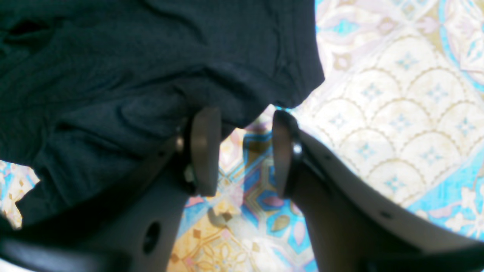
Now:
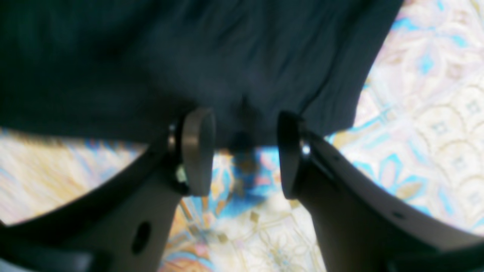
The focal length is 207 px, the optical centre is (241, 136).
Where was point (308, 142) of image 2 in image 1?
on the gripper
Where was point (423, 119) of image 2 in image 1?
[325, 119]
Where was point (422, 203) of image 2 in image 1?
hidden
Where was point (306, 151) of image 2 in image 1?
on the gripper
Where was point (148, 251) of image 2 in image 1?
on the gripper
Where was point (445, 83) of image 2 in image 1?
[338, 79]
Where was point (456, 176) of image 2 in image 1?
[370, 167]
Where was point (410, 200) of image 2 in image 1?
hidden
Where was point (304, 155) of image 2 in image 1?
on the gripper
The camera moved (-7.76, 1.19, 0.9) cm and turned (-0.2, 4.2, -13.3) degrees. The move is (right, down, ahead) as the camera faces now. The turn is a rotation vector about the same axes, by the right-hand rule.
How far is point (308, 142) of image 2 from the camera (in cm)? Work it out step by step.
Match in image 1: it moves with the camera, so can't triangulate
Estimated depth ≈ 8.4 cm
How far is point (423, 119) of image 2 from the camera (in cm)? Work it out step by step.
Match in image 1: (325, 119)
Lens distortion: small
With the camera's turn undone = (325, 119) rotated by (0.2, -4.2, 13.3) degrees = (310, 136)
Shift in x = 310 − 423 = -113 px
Pixels from centre = 310 − 241 = 69 px
Depth = (focal length × move right − pixels from centre × move ahead) / shift = (207 × (-7.76) − 69 × 0.9) / (-113) = (-1606.32 − 62.1) / (-113) = -1668.42 / (-113) = 14.8 cm
